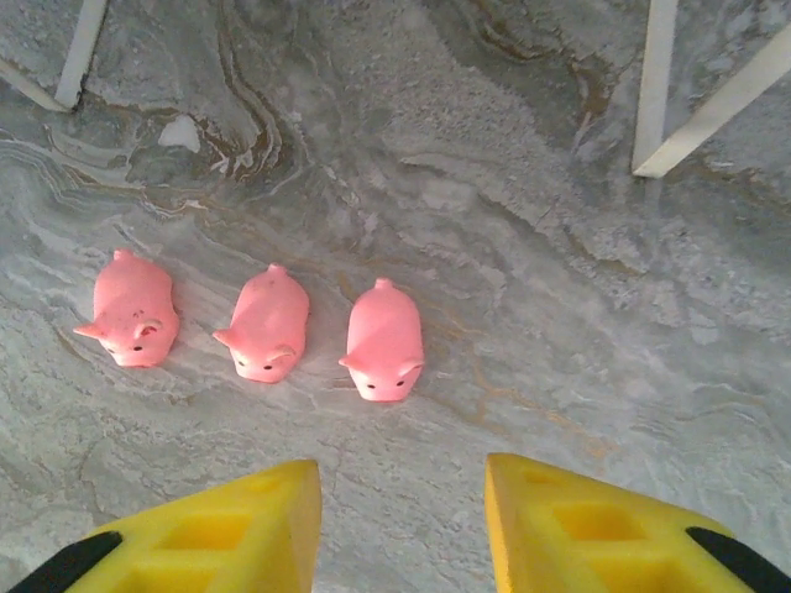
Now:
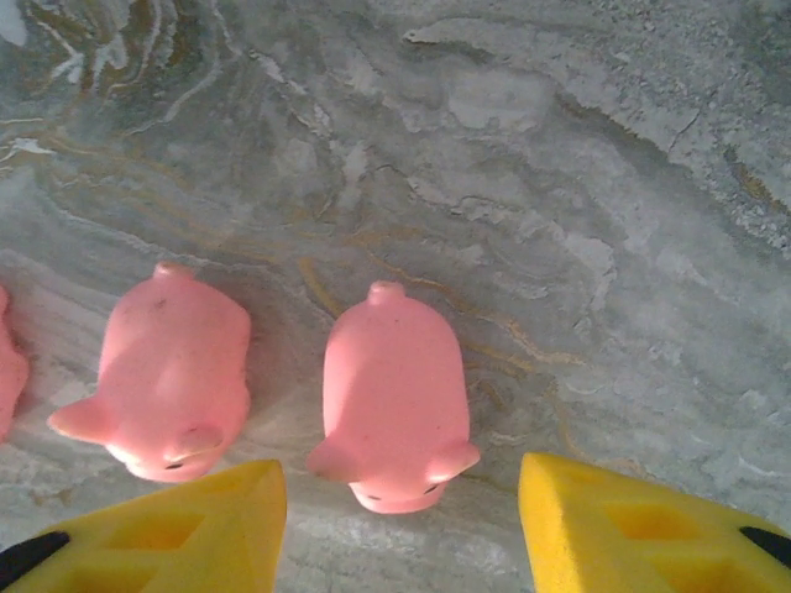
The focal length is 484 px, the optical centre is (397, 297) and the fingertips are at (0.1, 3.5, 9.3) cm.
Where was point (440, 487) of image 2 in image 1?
[406, 385]
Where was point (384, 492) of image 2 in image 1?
[377, 383]
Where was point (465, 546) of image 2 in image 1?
[419, 436]
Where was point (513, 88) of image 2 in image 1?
[456, 189]
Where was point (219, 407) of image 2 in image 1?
[294, 338]
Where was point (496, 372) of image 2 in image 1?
[440, 338]
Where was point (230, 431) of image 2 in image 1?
[296, 355]
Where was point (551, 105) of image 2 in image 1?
[475, 199]
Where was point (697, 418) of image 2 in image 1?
[549, 367]
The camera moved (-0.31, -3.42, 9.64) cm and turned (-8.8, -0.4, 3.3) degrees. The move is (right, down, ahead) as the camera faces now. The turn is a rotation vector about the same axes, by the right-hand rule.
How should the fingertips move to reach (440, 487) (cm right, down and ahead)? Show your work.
Match in image 1: (406, 385)
Lens distortion: small
Without the rotation = (406, 385) rotated by (8.8, 0.4, -3.3) degrees = (412, 309)
Parallax in y = 309 − 487 = -178 px
Pixels from centre = 309 − 297 = 12 px
Depth = (focal length × move down − pixels from centre × move ahead) ÷ parallax = (484 × (-3.42) − 12 × 9.64) ÷ (-178) = (-1655.28 − 115.68) ÷ (-178) = -1770.96 ÷ (-178) = 9.9 cm
Right of the camera = (x − centre x) × depth ÷ focal length = (440 − 397) × 9.9 ÷ 484 = 0.9 cm
Down from the camera = (y − centre y) × depth ÷ focal length = (487 − 297) × 9.9 ÷ 484 = 3.9 cm
From the fingertips = (right, down, depth) − fingertips = (0.9, 3.9, 9.9) − (0.1, 3.5, 9.3) = (0.8, 0.4, 0.6) cm
Would the fingertips close on that exact spot? yes
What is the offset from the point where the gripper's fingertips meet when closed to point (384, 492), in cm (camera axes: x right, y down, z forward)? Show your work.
Match in image 1: (377, 383)
Lens distortion: small
Without the rotation = (377, 383) rotated by (8.8, 0.4, -3.3) degrees = (383, 309)
Parallax in y = 309 − 492 = -183 px
Pixels from centre = 309 − 297 = 12 px
Depth = (focal length × move down − pixels from centre × move ahead) ÷ parallax = (484 × (-3.42) − 12 × 9.64) ÷ (-183) = (-1655.28 − 115.68) ÷ (-183) = -1770.96 ÷ (-183) = 9.7 cm
Right of the camera = (x − centre x) × depth ÷ focal length = (384 − 397) × 9.7 ÷ 484 = -0.3 cm
Down from the camera = (y − centre y) × depth ÷ focal length = (492 − 297) × 9.7 ÷ 484 = 3.9 cm
From the fingertips = (right, down, depth) − fingertips = (-0.3, 3.9, 9.7) − (0.1, 3.5, 9.3) = (-0.4, 0.4, 0.4) cm
Would the fingertips close on that exact spot? yes
